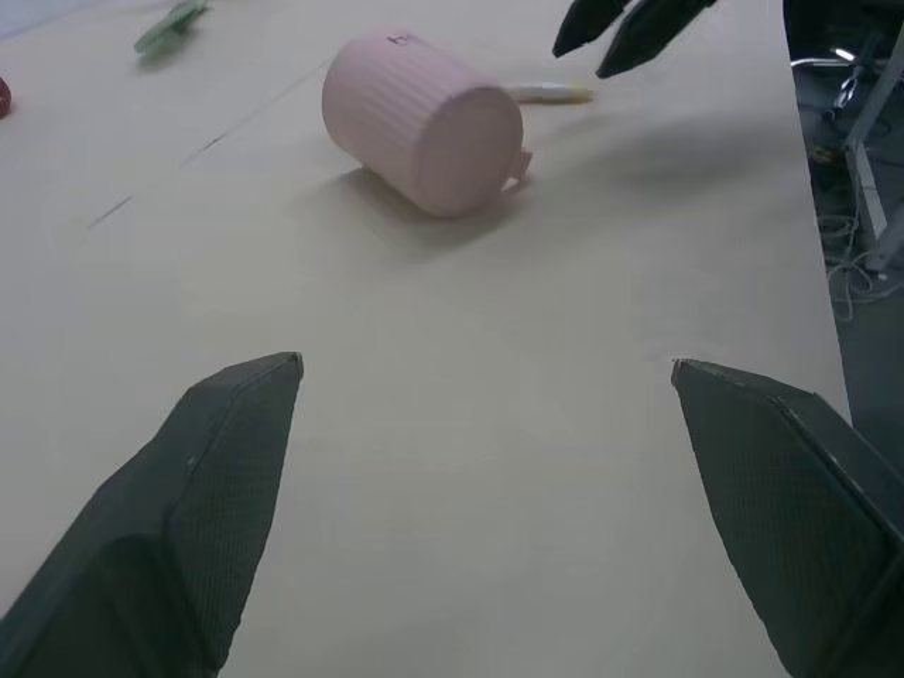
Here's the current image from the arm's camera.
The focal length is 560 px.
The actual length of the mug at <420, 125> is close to 10.7 cm.
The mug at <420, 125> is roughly 6.5 cm across.
